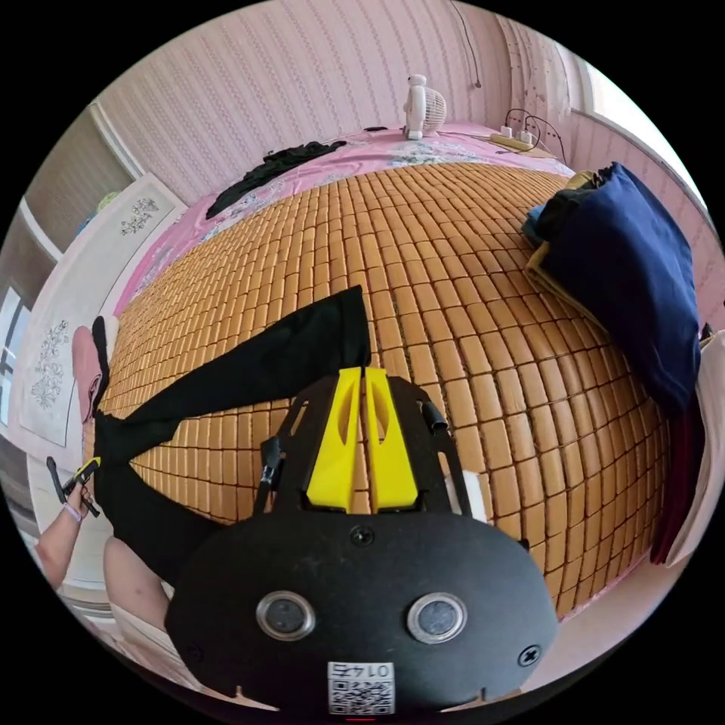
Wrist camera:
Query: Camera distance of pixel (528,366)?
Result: 18.4 centimetres
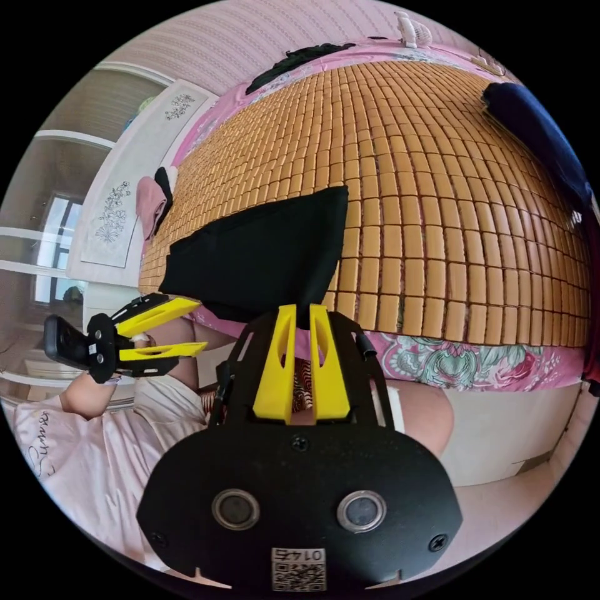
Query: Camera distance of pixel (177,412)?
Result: 34.3 centimetres
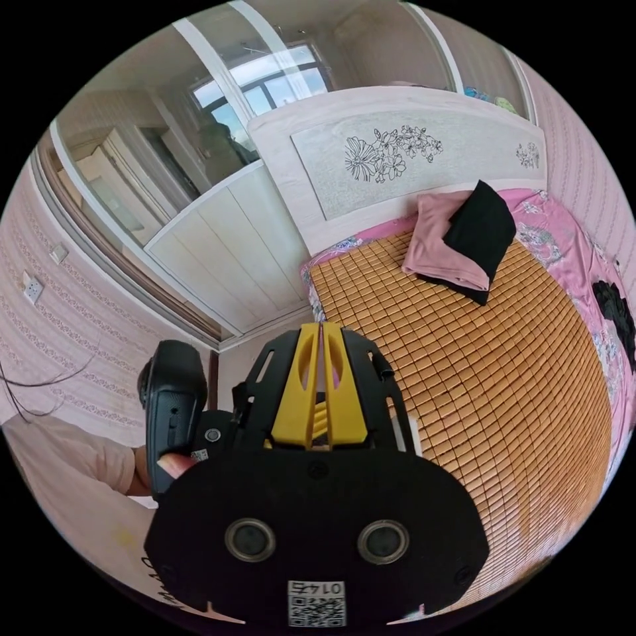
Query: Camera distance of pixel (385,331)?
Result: 53.0 centimetres
